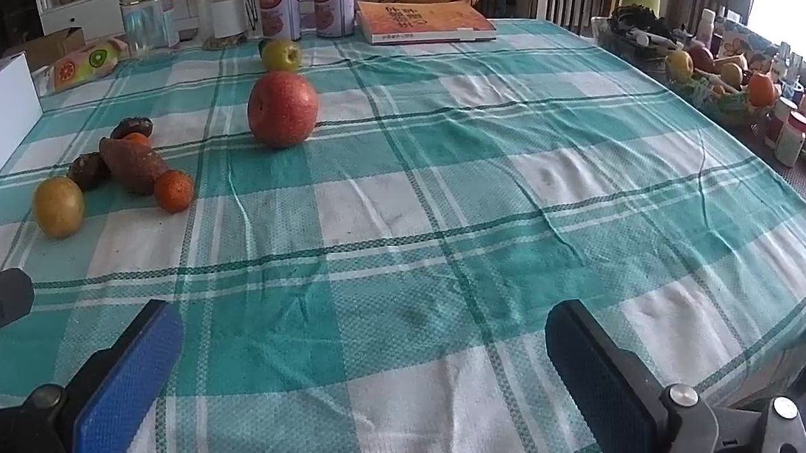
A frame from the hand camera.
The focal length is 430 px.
Input: Is pulling the small sweet potato located at [137, 166] to the left in the photo a way to move it away from the orange book located at [384, 21]?
Output: Yes
Input: If I want to set a napkin beside the orange book located at [384, 21] on the side facing the small sweet potato located at [137, 166], which side of the orange book located at [384, 21] is that in the image, left or right?
Output: Left
